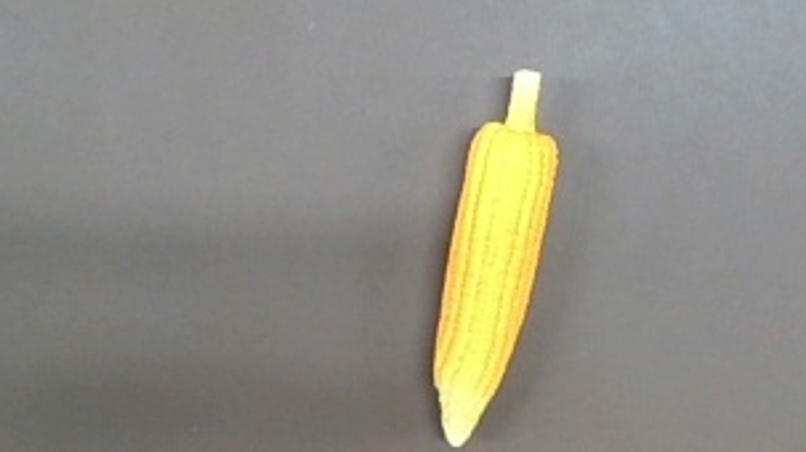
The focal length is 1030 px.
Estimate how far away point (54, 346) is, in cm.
59.2
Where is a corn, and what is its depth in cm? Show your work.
Location: (512, 158)
Edges: (456, 445), (530, 73)
Apparent span = sqrt((530 - 456)**2 + (445 - 73)**2) = 379 px
True span ~ 20.8 cm
Depth = focal length * true span / apparent span = 1030 * 20.8 / 379 = 56.5 cm
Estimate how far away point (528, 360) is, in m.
0.595
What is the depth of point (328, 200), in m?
0.577
